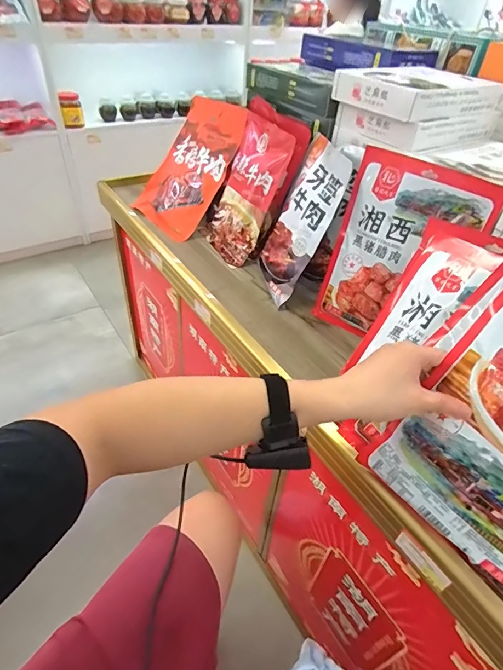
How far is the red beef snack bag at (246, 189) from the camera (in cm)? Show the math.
Edges: (275, 124), (225, 262)
True span ~ 32.8 cm
Span in the image = sqrt((275 - 225)**2 + (262 - 124)**2) = 147 px
Focal length ~ 400 px
Depth = focal length * true span / span in the image = 400 * 32.8 / 147 = 89.3 cm
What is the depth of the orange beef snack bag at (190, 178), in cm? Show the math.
Edges: (230, 103), (158, 228)
True span ~ 36.3 cm
Span in the image = sqrt((230 - 158)**2 + (228 - 103)**2) = 144 px
Depth = focal length * true span / span in the image = 400 * 36.3 / 144 = 100.8 cm
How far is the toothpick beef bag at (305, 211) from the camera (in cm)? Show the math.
Edges: (338, 148), (270, 295)
True span ~ 31.2 cm
Span in the image = sqrt((338 - 270)**2 + (295 - 148)**2) = 162 px
Depth = focal length * true span / span in the image = 400 * 31.2 / 162 = 77.0 cm
